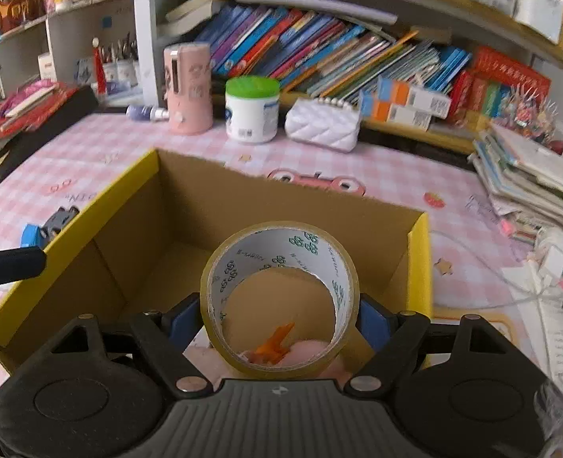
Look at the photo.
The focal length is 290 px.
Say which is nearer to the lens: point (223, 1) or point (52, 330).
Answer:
point (52, 330)
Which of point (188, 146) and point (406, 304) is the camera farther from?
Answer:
point (188, 146)
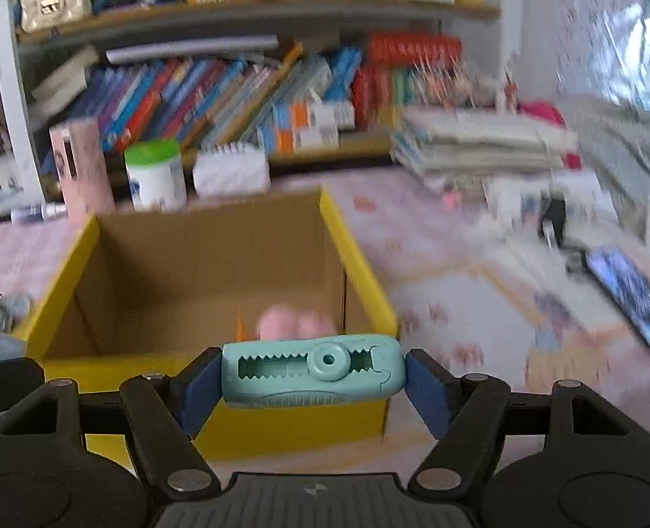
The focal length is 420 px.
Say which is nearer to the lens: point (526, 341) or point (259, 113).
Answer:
point (526, 341)
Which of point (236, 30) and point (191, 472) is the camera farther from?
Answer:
point (236, 30)
